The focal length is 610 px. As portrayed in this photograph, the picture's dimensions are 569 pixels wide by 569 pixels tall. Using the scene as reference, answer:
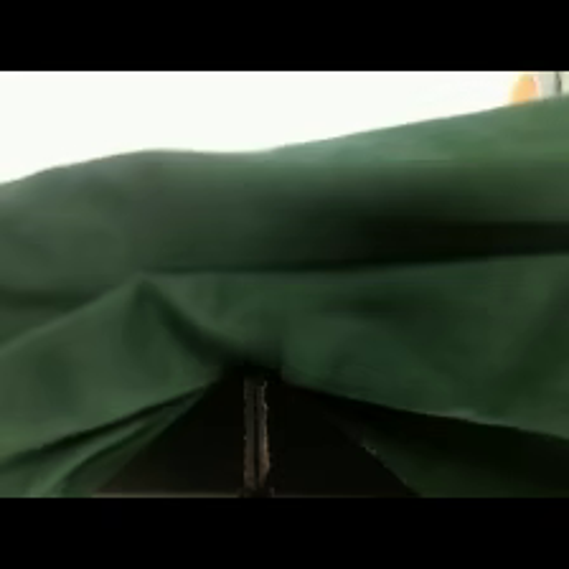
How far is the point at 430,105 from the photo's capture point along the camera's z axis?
29.7cm

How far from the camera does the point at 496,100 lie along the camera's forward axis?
335 mm

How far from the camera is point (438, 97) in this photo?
0.986 feet
